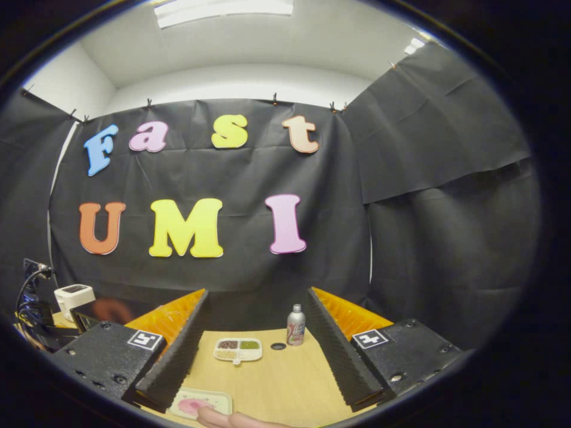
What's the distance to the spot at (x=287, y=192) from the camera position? Approx. 909 mm
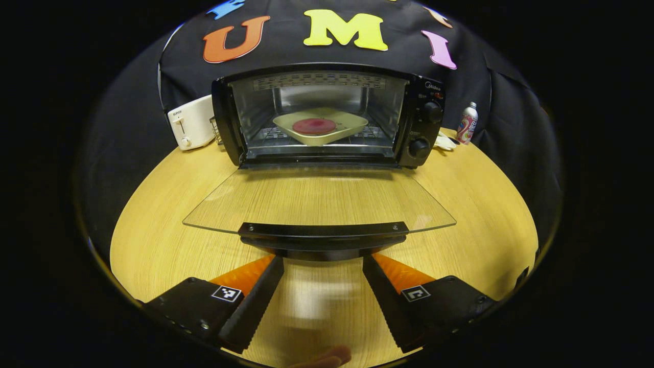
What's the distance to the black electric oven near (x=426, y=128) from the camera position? Approx. 190 mm
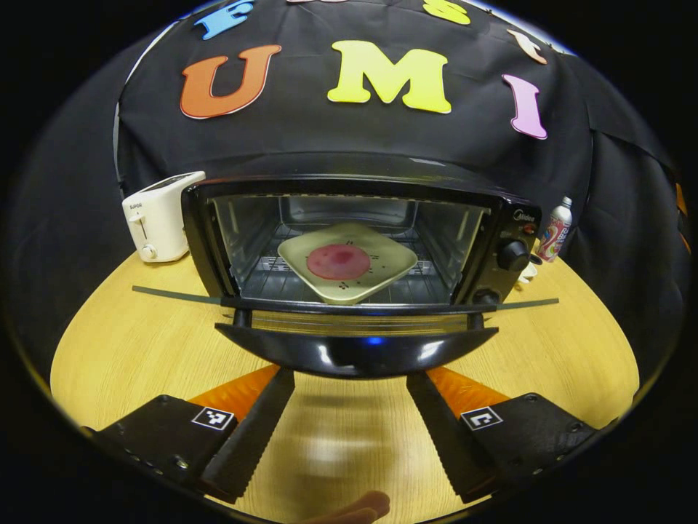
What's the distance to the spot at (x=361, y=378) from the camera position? Approx. 89 mm
